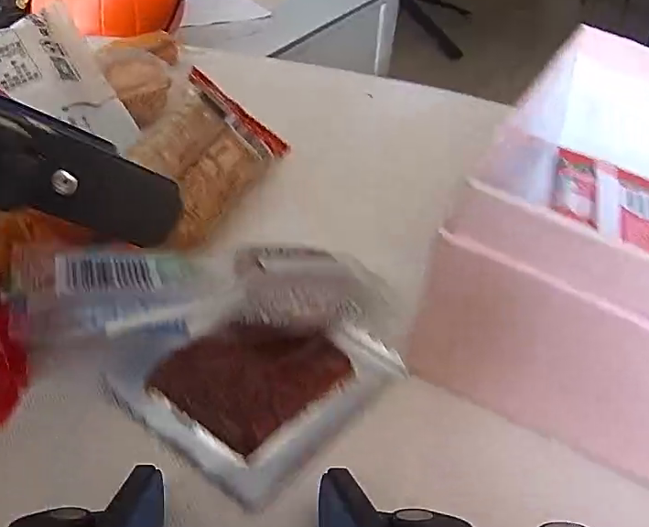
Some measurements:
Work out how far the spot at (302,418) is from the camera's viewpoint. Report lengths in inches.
7.3 in
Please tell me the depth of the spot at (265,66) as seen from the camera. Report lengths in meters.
0.381 m
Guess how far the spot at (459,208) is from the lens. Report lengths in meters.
0.171 m
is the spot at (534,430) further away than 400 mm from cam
nope
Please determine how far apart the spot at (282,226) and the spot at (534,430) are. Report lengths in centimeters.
12.0 cm
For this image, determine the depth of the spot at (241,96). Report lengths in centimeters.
34.5 cm
